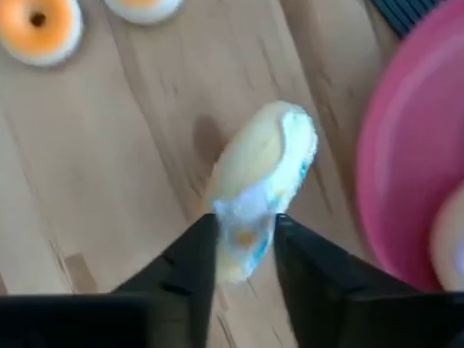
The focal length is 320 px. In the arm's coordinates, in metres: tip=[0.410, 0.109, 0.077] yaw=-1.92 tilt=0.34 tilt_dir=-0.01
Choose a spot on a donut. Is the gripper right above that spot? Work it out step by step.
Donut: pixel (259, 185)
Where the gripper would land: (246, 226)
Offset right in the image ~ 0.004 m
Offset up in the image ~ 0.014 m
Image right, in the arm's axes = (cos(yaw), sin(yaw)) = (cos(-1.92), sin(-1.92)) = (-0.342, -0.940)
Image up, in the arm's axes = (-sin(yaw), cos(yaw)) = (0.940, -0.342)
Move = offset right * image right + offset up * image up = 0.004 * (-0.342, -0.940) + 0.014 * (0.940, -0.342) = (0.012, -0.009) m
New position = tip + move = (0.410, 0.109) + (0.012, -0.009) = (0.422, 0.100) m
Distance to move = sqrt(0.012**2 + (-0.009)**2) = 0.015 m
Lined up (within 0.02 m)? 0.015 < 0.02, so yes
